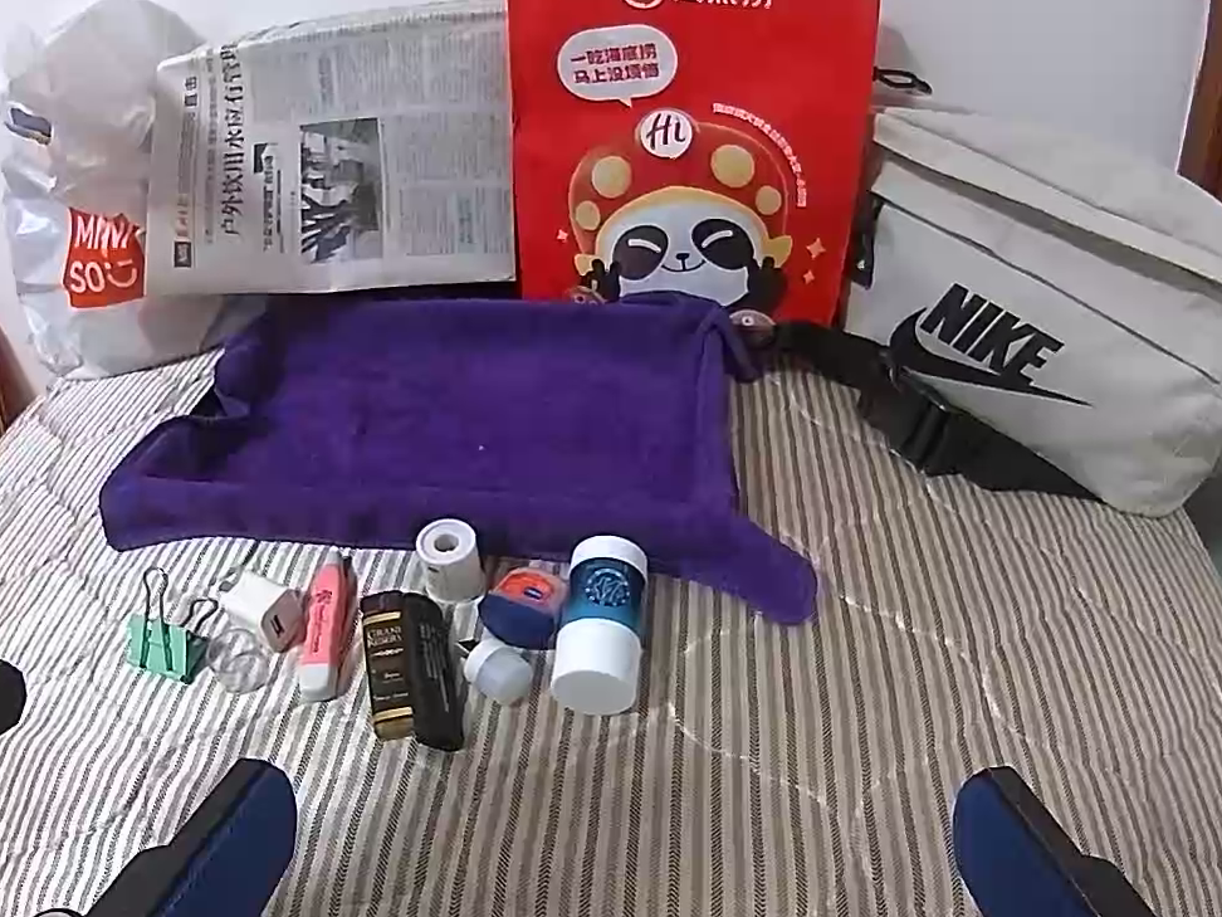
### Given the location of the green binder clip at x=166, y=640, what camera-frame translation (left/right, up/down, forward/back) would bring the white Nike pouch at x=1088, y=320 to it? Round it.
0.49 metres left, 0.18 metres down and 0.04 metres back

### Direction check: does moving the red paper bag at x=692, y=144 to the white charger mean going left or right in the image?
left

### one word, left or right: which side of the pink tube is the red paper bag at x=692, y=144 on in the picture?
right

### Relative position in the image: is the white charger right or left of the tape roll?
left

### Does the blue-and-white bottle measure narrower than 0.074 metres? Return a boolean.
true

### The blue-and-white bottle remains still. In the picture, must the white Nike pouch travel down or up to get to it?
down

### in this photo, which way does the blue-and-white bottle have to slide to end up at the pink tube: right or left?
left

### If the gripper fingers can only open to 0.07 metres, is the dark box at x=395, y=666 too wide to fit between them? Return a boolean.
false

